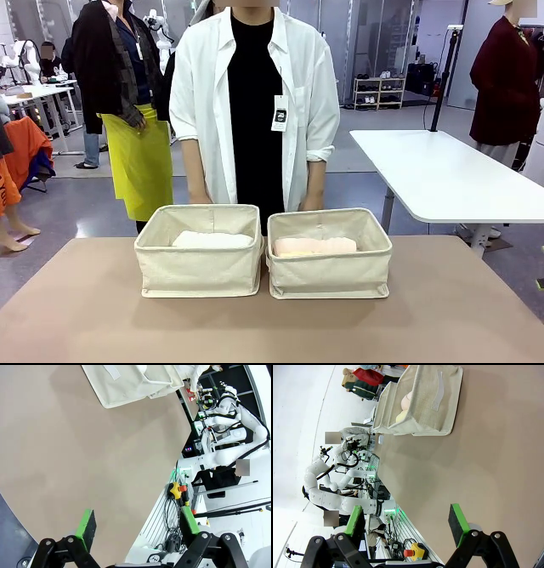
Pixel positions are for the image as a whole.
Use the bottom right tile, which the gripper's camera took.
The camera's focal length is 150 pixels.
### is the camera less than 0.58 metres away from pixel (x=484, y=450)
A. No
B. Yes
B

### is the camera less than 0.88 metres away from pixel (x=445, y=508)
A. Yes
B. No
A

### is the camera less than 4 metres away from pixel (x=371, y=377)
A. No
B. Yes
B

### is the camera less than 8.9 metres away from pixel (x=333, y=407)
A. Yes
B. No
A

### is the camera less than 1.5 metres away from pixel (x=300, y=538)
A. Yes
B. No
B

### is the camera less than 2 metres away from pixel (x=309, y=524)
A. No
B. Yes
A

### Looking at this photo, what's the depth of pixel (x=479, y=379)?
A. 0.30 metres
B. 0.55 metres
A

